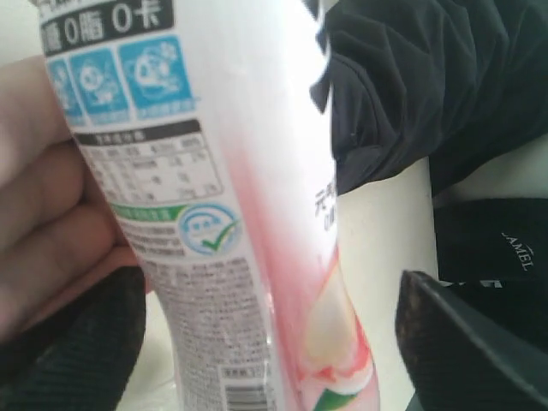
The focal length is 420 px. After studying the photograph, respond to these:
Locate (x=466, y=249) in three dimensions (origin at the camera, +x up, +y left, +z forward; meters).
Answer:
(-0.085, -0.262, 0.574)

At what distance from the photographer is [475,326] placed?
0.087 metres

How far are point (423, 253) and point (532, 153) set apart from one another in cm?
17.2

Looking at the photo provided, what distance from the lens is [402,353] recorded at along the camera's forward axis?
116mm

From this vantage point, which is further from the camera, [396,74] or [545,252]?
[545,252]

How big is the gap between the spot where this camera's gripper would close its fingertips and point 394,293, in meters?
0.397

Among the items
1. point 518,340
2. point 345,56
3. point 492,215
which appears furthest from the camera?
point 492,215

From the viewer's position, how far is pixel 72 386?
7.9 centimetres

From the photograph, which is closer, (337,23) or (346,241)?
(337,23)

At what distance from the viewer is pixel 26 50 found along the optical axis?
0.171 metres

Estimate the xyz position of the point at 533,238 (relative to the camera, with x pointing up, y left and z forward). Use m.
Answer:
(-0.062, -0.312, 0.508)

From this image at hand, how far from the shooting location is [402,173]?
19.64 inches

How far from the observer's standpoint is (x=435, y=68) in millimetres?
310

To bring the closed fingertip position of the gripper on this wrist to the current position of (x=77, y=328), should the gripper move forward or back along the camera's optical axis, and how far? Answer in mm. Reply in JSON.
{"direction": "back", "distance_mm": 37}

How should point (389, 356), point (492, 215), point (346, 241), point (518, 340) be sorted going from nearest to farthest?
point (518, 340)
point (346, 241)
point (389, 356)
point (492, 215)

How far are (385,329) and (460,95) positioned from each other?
0.859ft

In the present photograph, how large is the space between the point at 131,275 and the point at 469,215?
54.6 centimetres

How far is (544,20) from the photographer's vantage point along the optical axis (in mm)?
350

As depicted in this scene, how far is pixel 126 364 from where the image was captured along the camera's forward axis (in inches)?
4.17

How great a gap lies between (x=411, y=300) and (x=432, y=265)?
0.510m

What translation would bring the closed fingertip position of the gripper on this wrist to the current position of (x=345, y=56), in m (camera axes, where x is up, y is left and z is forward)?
(0.119, -0.047, 0.164)

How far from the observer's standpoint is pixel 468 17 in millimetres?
329

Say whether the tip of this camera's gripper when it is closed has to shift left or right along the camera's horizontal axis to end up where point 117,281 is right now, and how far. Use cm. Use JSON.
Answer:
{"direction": "left", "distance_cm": 3.9}

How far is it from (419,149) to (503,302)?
12.87 inches

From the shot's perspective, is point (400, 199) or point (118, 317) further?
point (400, 199)

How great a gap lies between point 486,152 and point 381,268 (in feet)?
0.620

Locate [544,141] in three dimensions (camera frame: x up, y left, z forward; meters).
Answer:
(0.050, -0.302, 0.474)
